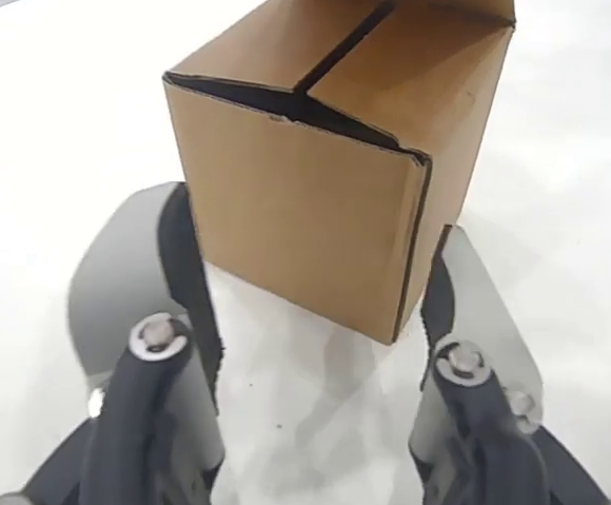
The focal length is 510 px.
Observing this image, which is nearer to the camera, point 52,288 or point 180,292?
point 180,292

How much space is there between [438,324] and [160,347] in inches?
2.19

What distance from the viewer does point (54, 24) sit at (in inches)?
13.76

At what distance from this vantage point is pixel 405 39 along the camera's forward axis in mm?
149

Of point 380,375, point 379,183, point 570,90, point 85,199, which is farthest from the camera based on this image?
point 570,90

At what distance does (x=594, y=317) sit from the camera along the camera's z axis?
180mm

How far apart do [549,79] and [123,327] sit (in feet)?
0.943

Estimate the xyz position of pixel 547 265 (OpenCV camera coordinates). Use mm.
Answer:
(96, 5, 197)

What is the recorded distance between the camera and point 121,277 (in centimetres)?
9.4

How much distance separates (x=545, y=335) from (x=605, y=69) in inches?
8.09

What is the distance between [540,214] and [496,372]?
0.495 ft

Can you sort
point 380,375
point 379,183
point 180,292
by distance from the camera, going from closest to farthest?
point 180,292 < point 379,183 < point 380,375

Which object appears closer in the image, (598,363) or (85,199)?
(598,363)

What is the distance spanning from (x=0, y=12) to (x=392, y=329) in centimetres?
38.5

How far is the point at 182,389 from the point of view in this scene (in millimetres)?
82

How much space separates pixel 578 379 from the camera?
165mm

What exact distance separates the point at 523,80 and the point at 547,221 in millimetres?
116

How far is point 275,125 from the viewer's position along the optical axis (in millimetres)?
132

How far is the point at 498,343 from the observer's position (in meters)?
0.091

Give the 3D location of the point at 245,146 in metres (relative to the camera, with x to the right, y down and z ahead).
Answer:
(-0.017, -0.030, 0.143)

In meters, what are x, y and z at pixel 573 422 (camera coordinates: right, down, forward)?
(0.084, 0.053, 0.155)

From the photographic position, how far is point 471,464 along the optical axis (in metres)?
0.076
